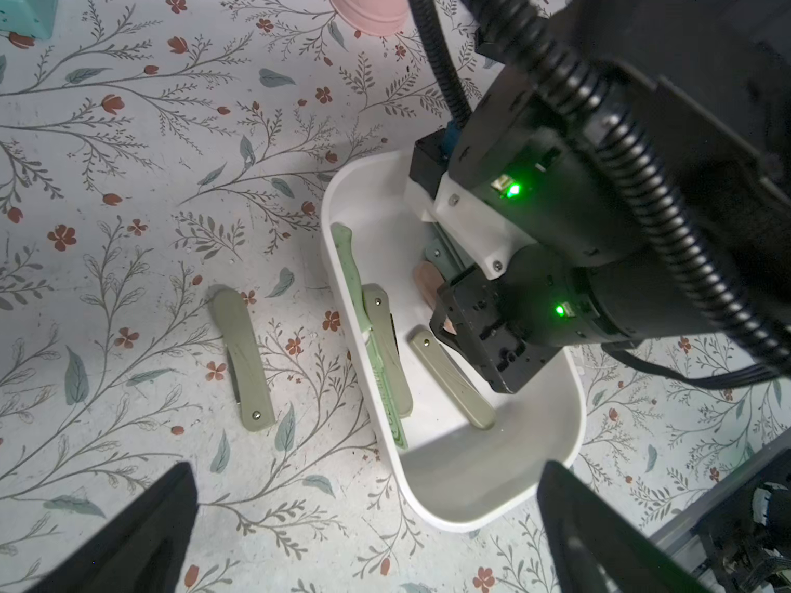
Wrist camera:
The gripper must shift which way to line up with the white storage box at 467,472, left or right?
Right, that's it.
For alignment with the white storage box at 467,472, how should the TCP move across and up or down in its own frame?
You'd move 0.082m right and 0.167m down.
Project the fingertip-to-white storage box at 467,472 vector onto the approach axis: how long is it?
0.123m along the approach axis.
